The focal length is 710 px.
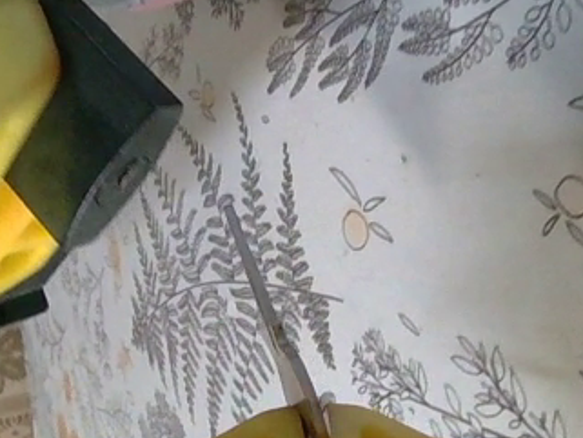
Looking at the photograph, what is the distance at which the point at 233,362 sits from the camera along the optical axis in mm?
198

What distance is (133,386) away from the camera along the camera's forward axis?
29.6 centimetres

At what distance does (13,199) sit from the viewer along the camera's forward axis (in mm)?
125

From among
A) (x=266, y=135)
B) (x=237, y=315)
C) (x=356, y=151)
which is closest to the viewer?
(x=356, y=151)

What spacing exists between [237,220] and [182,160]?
0.134 ft

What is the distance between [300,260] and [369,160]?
0.120ft

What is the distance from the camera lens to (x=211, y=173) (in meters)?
0.195

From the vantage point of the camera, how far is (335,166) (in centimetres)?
14.0

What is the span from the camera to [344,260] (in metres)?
0.142

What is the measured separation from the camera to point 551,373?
0.099 m

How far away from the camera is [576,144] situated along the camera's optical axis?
0.090 m

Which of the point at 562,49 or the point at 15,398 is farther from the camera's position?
the point at 15,398

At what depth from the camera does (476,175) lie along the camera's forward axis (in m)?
0.106

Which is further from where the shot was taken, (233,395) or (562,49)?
(233,395)

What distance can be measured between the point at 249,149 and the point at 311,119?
0.104ft

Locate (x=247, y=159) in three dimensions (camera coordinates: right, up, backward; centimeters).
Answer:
(-1.1, 1.5, -17.4)

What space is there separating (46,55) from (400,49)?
0.186 feet

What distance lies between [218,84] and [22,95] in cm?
8.4

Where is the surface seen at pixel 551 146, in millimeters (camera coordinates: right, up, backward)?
(35, 10, -93)

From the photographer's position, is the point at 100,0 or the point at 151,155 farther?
the point at 100,0

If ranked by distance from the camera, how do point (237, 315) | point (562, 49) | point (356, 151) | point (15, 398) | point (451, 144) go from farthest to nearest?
1. point (15, 398)
2. point (237, 315)
3. point (356, 151)
4. point (451, 144)
5. point (562, 49)

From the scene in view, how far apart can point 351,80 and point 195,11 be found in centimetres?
7.7

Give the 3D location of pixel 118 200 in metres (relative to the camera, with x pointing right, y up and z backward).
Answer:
(-0.029, 0.003, -0.120)
